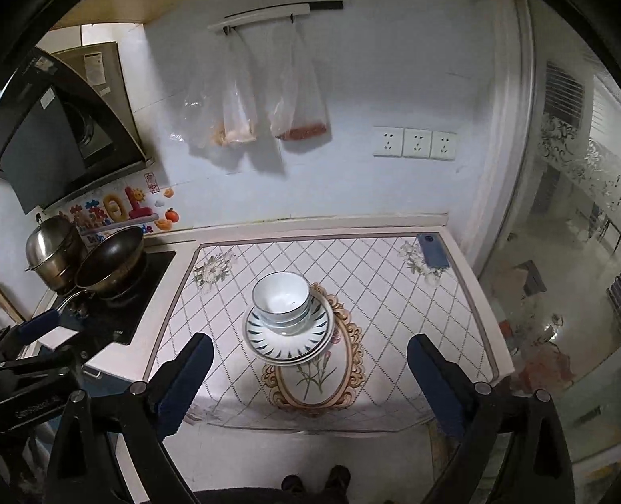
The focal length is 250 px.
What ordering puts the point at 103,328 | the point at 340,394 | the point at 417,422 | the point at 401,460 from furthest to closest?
the point at 401,460, the point at 103,328, the point at 417,422, the point at 340,394

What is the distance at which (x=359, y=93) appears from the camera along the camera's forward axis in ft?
1.77

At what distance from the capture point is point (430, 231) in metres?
0.78

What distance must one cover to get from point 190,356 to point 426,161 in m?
0.77

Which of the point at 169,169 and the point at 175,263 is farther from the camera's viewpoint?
the point at 175,263

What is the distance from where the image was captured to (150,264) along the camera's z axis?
780 millimetres

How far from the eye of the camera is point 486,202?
1.896ft

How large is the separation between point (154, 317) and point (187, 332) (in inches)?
5.79

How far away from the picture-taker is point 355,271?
670 mm

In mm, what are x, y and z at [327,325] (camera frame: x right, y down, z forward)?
(35, 153, 498)

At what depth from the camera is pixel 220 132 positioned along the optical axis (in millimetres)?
560

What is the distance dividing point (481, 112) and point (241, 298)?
0.89 meters

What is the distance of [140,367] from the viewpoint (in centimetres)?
47.3

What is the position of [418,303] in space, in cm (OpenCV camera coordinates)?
(26.8, 12.5, 56.5)

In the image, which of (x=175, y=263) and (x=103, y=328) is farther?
(x=175, y=263)

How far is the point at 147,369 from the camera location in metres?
0.47

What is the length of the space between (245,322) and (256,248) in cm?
32.0

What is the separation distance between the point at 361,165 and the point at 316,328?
47.3 centimetres

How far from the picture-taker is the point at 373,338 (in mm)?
507

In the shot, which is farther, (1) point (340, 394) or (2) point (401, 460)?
(2) point (401, 460)

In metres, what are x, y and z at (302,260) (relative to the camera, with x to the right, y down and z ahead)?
(-0.024, 0.026, 0.723)

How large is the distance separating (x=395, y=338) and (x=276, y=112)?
60.6 centimetres

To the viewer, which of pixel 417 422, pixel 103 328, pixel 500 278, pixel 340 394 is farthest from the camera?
pixel 500 278
